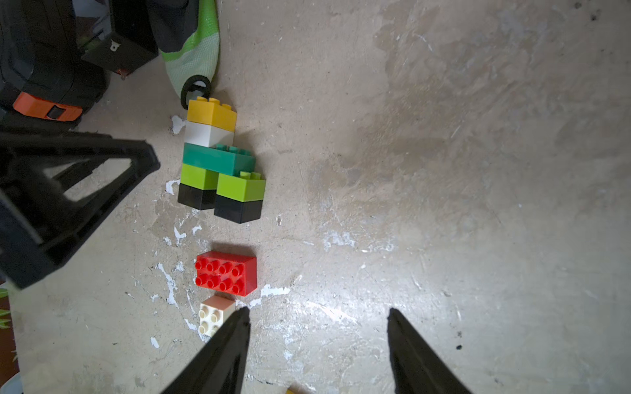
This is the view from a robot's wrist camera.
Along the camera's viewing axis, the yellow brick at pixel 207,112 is 209 mm out.
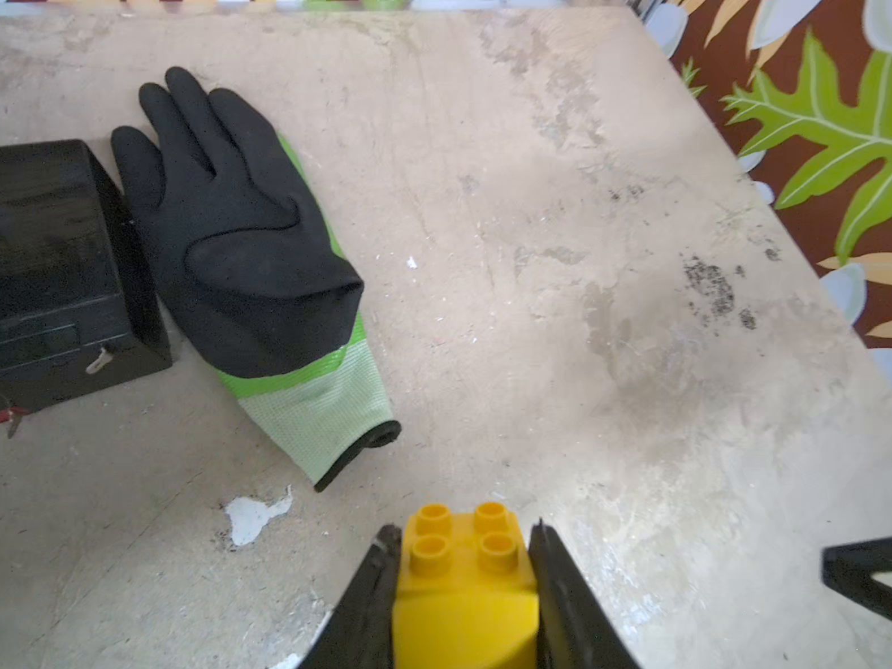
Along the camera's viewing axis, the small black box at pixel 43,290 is 152 mm out.
